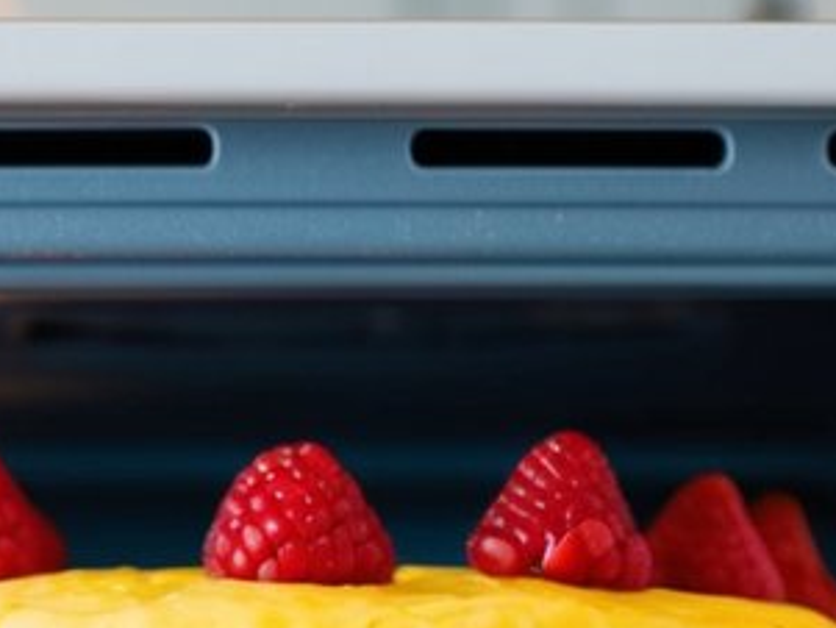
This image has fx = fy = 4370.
Tell me the distance from the camera to the red raspberry seen at <298, 523>. Roughly is fine.
=> About 26 in.
Depth of pixel <631, 162> from the viewer? Roughly is fine.
=> About 25 in.
Give me the depth of pixel <520, 95>. Roughly is fine.
=> About 24 in.
does pixel <248, 87> sit further than 20 in away from the lens
Return a boolean.
=> True
Where along the depth axis is pixel <262, 571>, counting from the camera? Roughly is fine.
=> About 26 in.
Please determine how far apart the red raspberry seen at <298, 523> and pixel <248, 87> are. Roughly is fine.
=> About 3 in.
What's the 3D distance pixel <262, 571> to pixel <520, 95>? Roughly is fine.
=> About 3 in.
